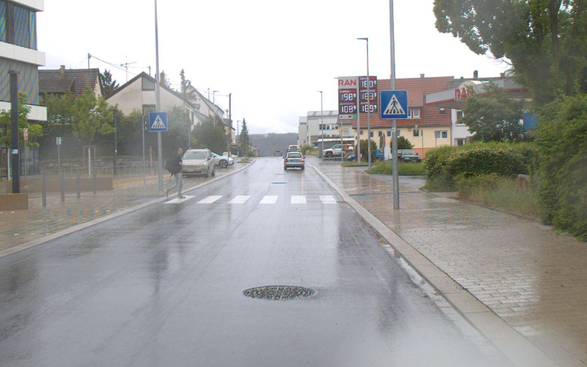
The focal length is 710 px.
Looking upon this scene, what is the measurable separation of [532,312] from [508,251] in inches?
152

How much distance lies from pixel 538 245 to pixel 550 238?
84cm

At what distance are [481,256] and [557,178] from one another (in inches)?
156

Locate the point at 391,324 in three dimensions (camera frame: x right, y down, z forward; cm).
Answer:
(267, 367, 1953)

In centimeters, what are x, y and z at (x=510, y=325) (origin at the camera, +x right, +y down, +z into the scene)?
(193, 120, 635)

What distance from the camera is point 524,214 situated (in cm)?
1561

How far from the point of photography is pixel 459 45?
61.9 feet

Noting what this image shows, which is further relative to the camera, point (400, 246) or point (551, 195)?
point (551, 195)

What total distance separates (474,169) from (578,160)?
1396cm

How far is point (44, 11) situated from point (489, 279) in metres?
56.4

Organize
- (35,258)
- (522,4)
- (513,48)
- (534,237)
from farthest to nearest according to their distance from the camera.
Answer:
(513,48) → (522,4) → (534,237) → (35,258)

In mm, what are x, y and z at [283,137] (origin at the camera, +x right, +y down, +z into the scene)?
(-265, -1193, 19537)

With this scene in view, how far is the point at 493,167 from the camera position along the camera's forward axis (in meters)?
26.0

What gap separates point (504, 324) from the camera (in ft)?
21.3

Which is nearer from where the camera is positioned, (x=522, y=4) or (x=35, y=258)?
(x=35, y=258)

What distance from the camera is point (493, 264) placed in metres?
9.64

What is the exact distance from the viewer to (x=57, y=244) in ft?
41.0

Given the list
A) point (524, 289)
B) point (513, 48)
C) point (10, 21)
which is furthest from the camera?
point (10, 21)

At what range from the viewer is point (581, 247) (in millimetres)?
10635

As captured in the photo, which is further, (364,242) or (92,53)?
(92,53)

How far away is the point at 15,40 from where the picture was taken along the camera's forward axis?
5516 cm

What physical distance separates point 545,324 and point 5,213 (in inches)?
672

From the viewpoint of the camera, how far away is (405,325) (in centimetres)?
1951
